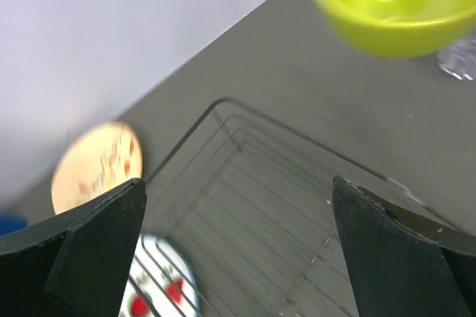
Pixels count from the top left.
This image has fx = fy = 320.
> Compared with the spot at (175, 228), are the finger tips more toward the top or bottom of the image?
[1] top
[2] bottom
1
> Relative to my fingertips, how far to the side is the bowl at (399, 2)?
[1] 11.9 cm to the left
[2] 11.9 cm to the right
2
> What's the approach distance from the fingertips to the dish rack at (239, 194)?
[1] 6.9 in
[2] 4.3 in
1
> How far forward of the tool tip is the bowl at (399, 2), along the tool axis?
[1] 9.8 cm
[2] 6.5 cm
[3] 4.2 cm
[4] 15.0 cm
4
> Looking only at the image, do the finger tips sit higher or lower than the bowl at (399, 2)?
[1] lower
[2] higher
1
